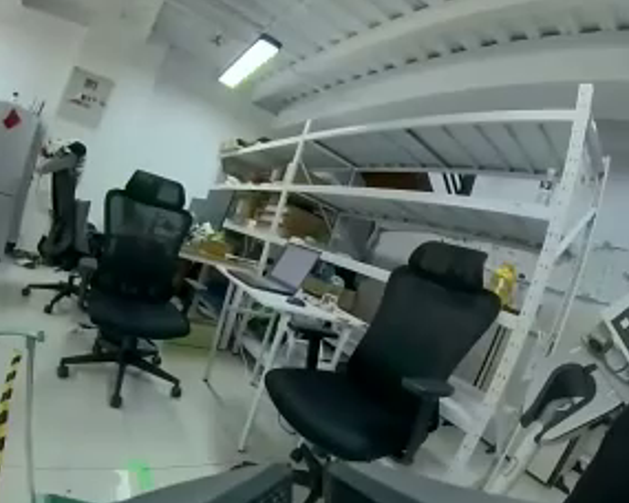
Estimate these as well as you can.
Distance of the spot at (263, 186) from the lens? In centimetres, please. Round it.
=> Depth: 302 centimetres.
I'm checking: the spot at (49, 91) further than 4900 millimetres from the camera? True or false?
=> False.
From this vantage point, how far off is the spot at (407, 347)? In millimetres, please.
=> 1294 millimetres from the camera.
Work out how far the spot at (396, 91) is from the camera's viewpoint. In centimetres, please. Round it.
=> Its depth is about 293 centimetres.
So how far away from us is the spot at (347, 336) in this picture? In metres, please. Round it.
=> I'd say 1.60 metres.
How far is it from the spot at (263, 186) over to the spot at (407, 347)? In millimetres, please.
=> It's about 2157 millimetres.
